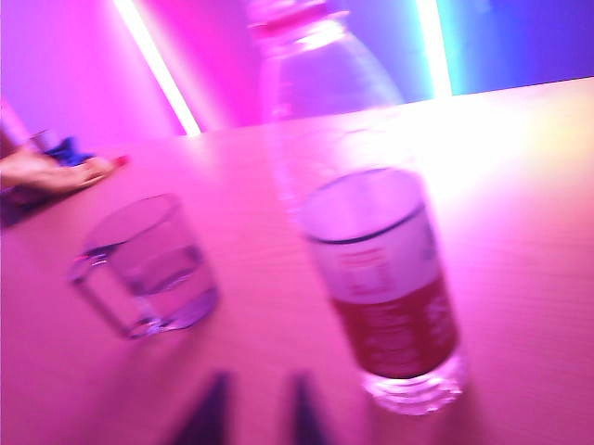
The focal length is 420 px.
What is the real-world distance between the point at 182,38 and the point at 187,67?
0.15m

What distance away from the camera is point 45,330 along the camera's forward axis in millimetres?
454

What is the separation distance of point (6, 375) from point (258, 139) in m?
0.53

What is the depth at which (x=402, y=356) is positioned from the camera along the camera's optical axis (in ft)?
0.69

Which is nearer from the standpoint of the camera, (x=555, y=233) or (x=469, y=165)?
(x=555, y=233)

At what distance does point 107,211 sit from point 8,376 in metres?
0.36

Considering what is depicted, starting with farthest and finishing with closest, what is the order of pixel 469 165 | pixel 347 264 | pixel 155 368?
pixel 469 165 > pixel 155 368 > pixel 347 264

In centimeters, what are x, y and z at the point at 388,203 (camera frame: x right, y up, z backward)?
(3.5, 0.7, -17.2)

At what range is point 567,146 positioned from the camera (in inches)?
17.03

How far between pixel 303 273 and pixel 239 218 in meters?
0.17

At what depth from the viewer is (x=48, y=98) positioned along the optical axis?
1937mm

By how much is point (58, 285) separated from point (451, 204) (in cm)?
48.2

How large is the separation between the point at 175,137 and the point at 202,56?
1.37 m

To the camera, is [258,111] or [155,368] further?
[258,111]

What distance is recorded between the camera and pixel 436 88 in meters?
1.77

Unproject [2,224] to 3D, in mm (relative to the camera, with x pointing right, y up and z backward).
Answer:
(-607, -7, -856)

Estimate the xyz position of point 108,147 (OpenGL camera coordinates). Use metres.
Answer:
(-0.527, 0.199, -1.152)

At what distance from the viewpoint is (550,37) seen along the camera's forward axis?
1.50m

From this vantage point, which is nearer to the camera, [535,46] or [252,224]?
[252,224]

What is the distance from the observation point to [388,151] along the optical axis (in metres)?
0.17

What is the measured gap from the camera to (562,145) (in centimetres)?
43.7

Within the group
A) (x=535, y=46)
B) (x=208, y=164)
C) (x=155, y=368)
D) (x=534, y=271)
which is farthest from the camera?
(x=535, y=46)

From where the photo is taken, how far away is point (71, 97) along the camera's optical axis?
2.02 metres
